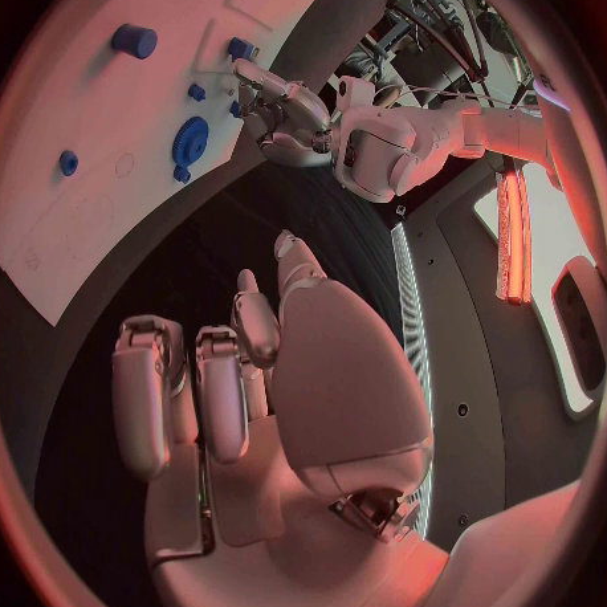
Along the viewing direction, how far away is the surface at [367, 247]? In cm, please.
The range from the camera to the surface at [367, 247] is 178cm.

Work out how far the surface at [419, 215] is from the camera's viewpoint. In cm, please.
The range from the camera to the surface at [419, 215] is 241cm.

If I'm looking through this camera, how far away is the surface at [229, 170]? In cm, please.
The camera is separated from the surface at [229, 170] by 40cm.

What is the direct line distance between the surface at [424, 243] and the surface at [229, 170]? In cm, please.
The distance from the surface at [424, 243] to the surface at [229, 170] is 252cm.

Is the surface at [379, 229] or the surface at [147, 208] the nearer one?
In the depth comparison of the surface at [379, 229] and the surface at [147, 208], the closer one is the surface at [147, 208].

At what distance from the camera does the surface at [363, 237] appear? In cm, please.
The depth at the surface at [363, 237] is 180cm.

